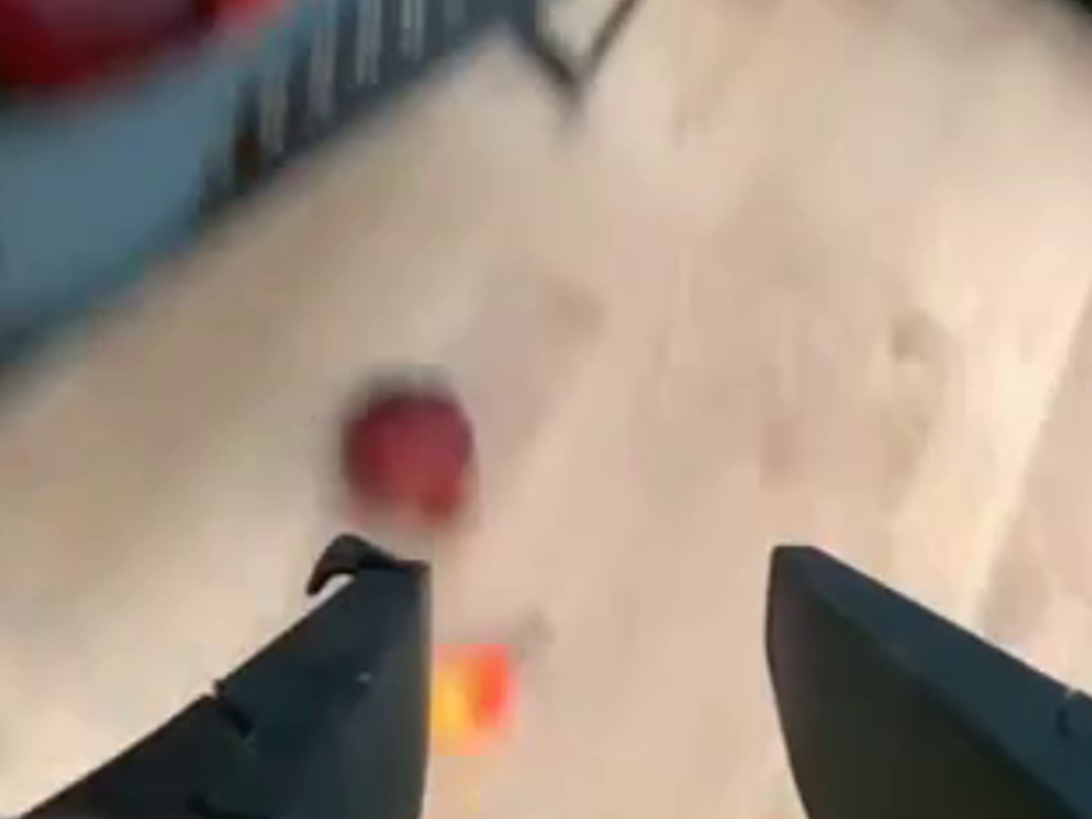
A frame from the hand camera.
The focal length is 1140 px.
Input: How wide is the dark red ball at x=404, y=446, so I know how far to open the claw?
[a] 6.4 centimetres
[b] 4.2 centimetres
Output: b
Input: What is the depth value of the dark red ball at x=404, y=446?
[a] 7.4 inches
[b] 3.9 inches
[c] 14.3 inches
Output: c
